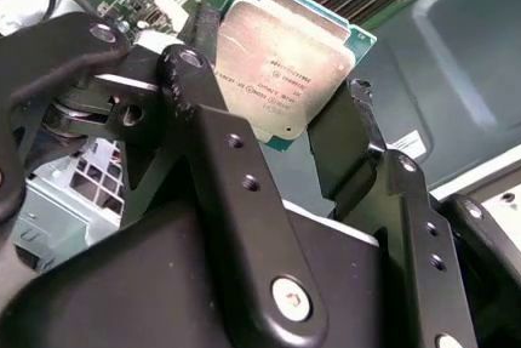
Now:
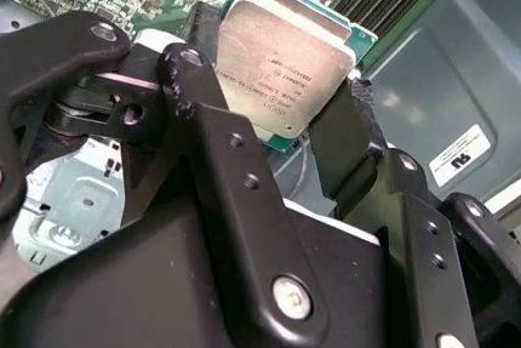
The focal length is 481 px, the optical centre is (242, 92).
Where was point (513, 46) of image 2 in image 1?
[459, 68]
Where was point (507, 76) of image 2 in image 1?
[450, 93]
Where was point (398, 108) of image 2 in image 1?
hidden
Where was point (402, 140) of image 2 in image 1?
hidden
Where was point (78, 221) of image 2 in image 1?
hidden
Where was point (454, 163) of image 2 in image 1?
hidden
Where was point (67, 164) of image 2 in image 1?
hidden
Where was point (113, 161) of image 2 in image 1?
hidden
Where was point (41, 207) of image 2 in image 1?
out of view
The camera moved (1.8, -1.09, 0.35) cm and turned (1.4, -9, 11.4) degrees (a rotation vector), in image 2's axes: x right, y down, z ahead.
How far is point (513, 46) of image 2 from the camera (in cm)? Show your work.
In image 1: (459, 68)
Lens distortion: small
With the camera's turn undone = (459, 68) rotated by (-1.4, 9, -11.4) degrees = (548, 24)
Parallax in x = 548 − 513 = 35 px
Pixels from centre = 548 − 242 = 306 px
Depth = (focal length × move right − pixels from centre × move ahead) / parallax = (481 × 1.8 − 306 × 0.35) / 35 = (865.8 − 107.1) / 35 = 758.7 / 35 = 21.7 cm
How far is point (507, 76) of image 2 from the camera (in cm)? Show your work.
In image 1: (450, 93)
Lens distortion: small
With the camera's turn undone = (450, 93) rotated by (-1.4, 9, -11.4) degrees = (543, 53)
Parallax in x = 543 − 507 = 36 px
Pixels from centre = 543 − 242 = 301 px
Depth = (focal length × move right − pixels from centre × move ahead) / parallax = (481 × 1.8 − 301 × 0.35) / 36 = (865.8 − 105.35) / 36 = 760.45 / 36 = 21.1 cm
